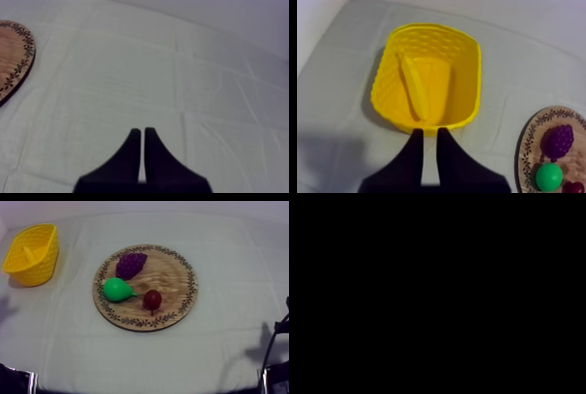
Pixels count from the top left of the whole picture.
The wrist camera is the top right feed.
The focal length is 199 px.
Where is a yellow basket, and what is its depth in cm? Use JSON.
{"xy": [471, 77], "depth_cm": 40.7}
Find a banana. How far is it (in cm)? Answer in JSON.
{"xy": [416, 89], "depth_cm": 45.9}
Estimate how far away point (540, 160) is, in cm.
42.1
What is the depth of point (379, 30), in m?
0.560
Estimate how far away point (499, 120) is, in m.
0.471
